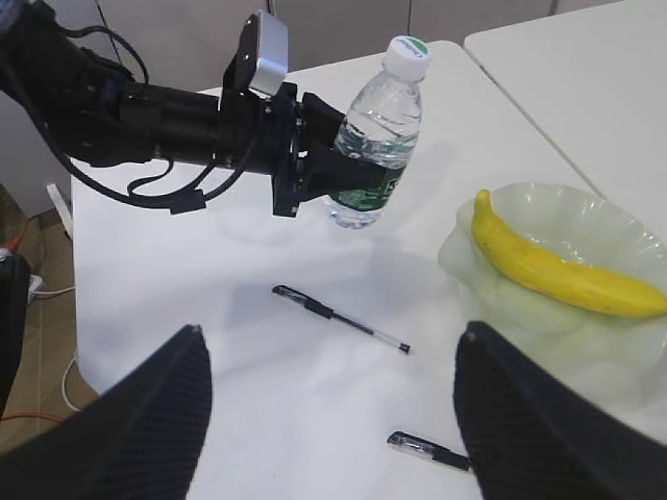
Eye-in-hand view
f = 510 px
Operator: If this photo were printed mirror-reversed across a two-page spread, which page would the banana be on, right or left?
Robot: Left.
Operator: From which side should air be blown at the banana to move it toward the photo's middle, left or right?
Robot: Right.
